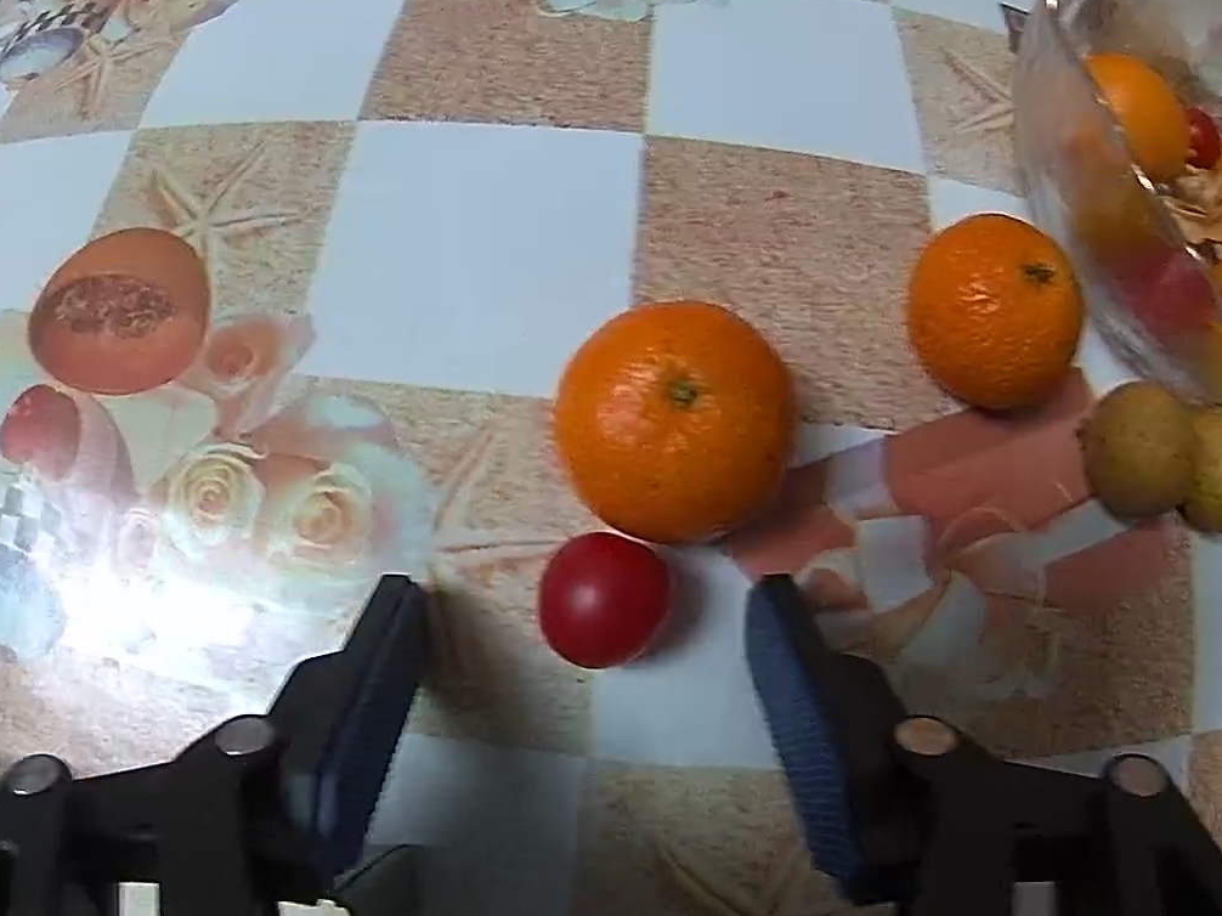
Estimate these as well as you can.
**would the red cherry tomato located at (607, 589) be more than 0.8 cm across
A: Yes B: No**
A

**How far apart are the brown fruit located at (1140, 441) and the red cherry tomato located at (607, 589) in real space, point to point?
A: 10.4 cm B: 18.8 cm C: 34.1 cm**
A

**Quick one: depth of the red cherry tomato located at (607, 589)?
A: 42.0 cm B: 21.4 cm C: 10.9 cm D: 82.2 cm**
C

